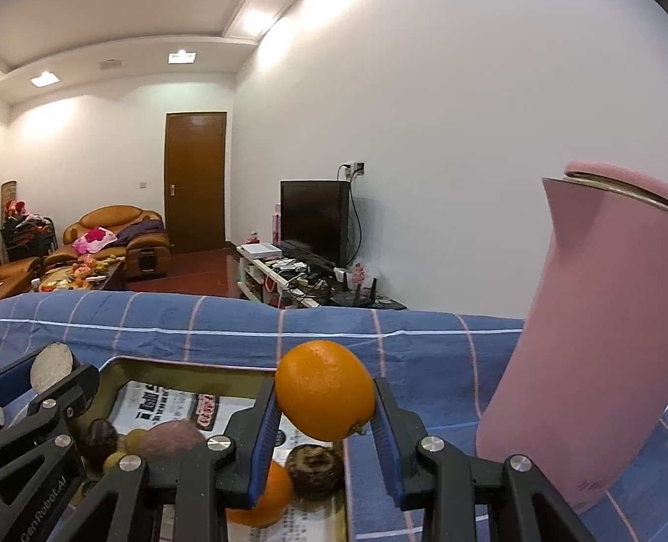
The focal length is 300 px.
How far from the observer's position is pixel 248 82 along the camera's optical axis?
320.4 centimetres

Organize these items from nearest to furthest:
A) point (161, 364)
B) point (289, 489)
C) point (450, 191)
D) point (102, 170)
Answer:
point (289, 489) < point (161, 364) < point (450, 191) < point (102, 170)

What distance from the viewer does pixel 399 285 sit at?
141.1 centimetres

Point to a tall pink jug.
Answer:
(614, 343)

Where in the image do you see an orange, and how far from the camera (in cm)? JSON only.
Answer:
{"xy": [325, 390], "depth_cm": 9.4}

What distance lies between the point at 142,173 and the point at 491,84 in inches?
162.07

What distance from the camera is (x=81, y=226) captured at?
277.6cm

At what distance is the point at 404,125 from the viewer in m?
1.266

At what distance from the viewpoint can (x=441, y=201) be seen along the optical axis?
1157mm

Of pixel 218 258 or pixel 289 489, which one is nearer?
pixel 289 489

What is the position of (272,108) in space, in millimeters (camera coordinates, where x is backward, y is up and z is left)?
(-2598, 1604, 571)

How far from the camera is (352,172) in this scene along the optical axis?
161.1 centimetres

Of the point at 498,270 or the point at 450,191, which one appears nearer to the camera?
the point at 498,270

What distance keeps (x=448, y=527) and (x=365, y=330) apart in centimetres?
23.1

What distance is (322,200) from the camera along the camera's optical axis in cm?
164.7

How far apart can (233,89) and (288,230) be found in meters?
3.248

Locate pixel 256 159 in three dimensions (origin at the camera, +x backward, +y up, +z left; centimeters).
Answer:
(-305.1, 123.0, 82.1)

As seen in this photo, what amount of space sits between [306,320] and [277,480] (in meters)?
0.160

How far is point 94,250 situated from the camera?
8.179ft
